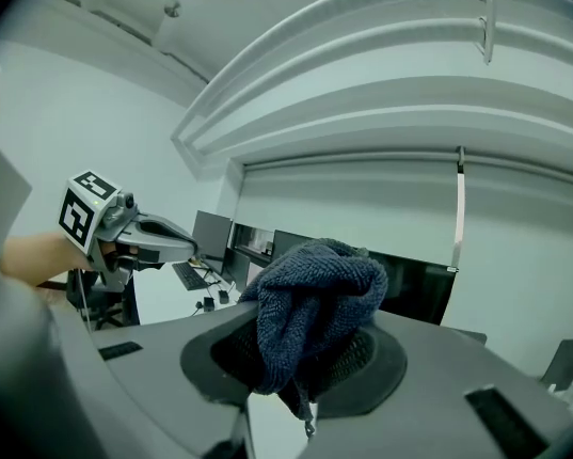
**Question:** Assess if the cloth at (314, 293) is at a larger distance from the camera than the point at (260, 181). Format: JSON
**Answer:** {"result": false}

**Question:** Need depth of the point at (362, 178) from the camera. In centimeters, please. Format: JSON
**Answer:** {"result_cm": 89.5}

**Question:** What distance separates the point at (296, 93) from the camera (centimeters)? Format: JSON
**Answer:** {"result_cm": 86.3}

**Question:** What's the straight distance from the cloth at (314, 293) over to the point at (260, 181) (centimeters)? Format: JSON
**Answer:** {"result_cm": 151.7}

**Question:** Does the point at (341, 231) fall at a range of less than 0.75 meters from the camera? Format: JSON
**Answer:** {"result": false}

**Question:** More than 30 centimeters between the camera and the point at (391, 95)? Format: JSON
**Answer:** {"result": true}

